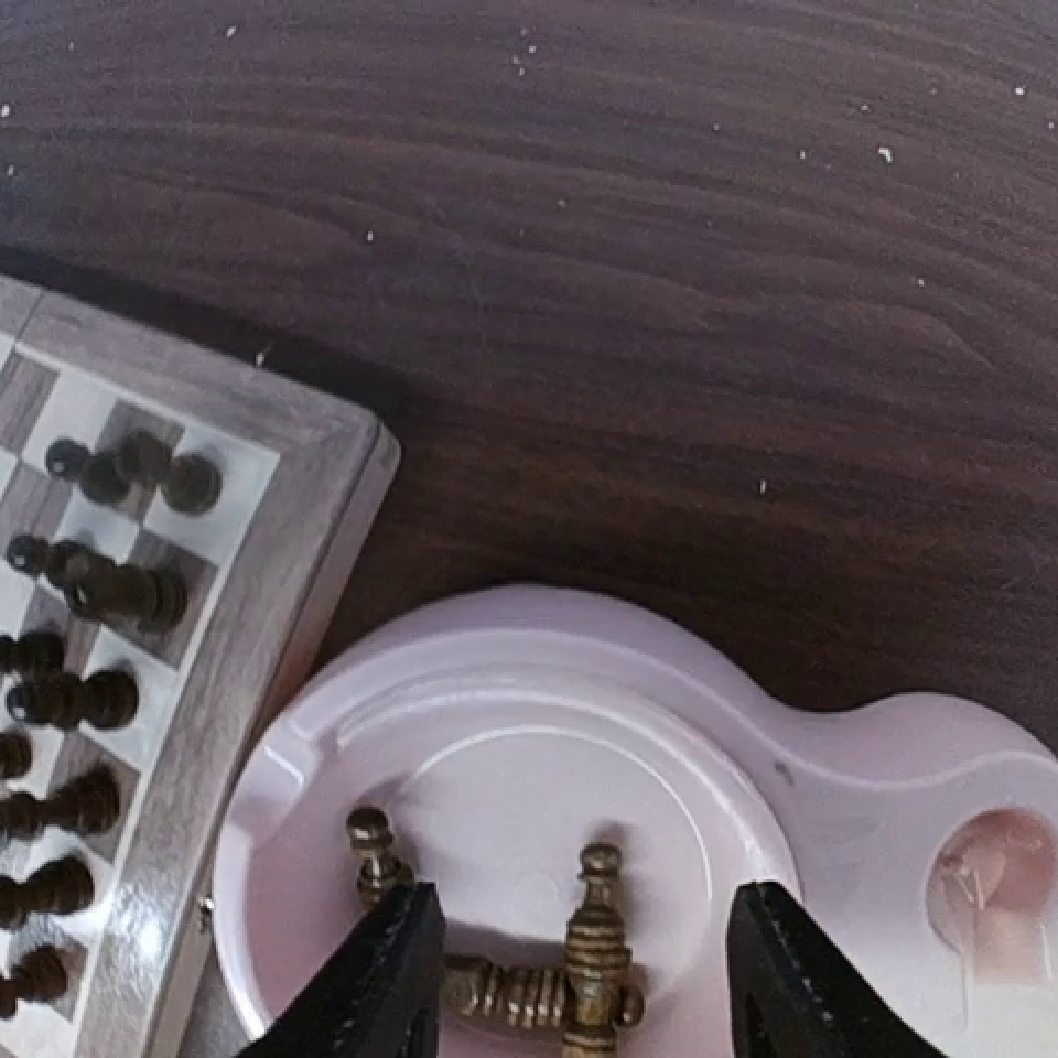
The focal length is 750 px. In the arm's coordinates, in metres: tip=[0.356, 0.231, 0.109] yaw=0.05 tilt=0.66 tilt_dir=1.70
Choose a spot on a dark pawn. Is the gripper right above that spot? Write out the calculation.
Dark pawn: pixel (40, 975)
Where the gripper would land: (605, 822)
Error right in the image: about -0.164 m
Error up in the image: about -0.059 m
Image right, in the arm's axes = (cos(yaw), sin(yaw)) = (cos(0.05), sin(0.05)) = (0.999, 0.050)
Image up, in the arm's axes = (-sin(yaw), cos(yaw)) = (-0.050, 0.999)
Move = error right * image right + error up * image up = -0.164 * (0.999, 0.050) + (-0.059) * (-0.050, 0.999) = (-0.161, -0.067) m
New position = tip + move = (0.356, 0.231) + (-0.161, -0.067) = (0.195, 0.164) m
Distance to move = sqrt((-0.161)^2 + (-0.067)^2) = 0.174 m
Lined up (within 0.02 m)? 0.174 >= 0.02, so no
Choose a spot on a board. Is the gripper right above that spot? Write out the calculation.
Board: pixel (16, 369)
Where the gripper would land: (605, 822)
Error right in the image: about -0.194 m
Error up in the image: about 0.132 m
Image right, in the arm's axes = (cos(yaw), sin(yaw)) = (cos(0.05), sin(0.05)) = (0.999, 0.050)
Image up, in the arm's axes = (-sin(yaw), cos(yaw)) = (-0.050, 0.999)
Move = error right * image right + error up * image up = -0.194 * (0.999, 0.050) + 0.132 * (-0.050, 0.999) = (-0.200, 0.122) m
New position = tip + move = (0.356, 0.231) + (-0.200, 0.122) = (0.156, 0.353) m
Distance to move = sqrt((-0.200)^2 + 0.122^2) = 0.234 m
Lined up (within 0.02 m)? 0.234 >= 0.02, so no
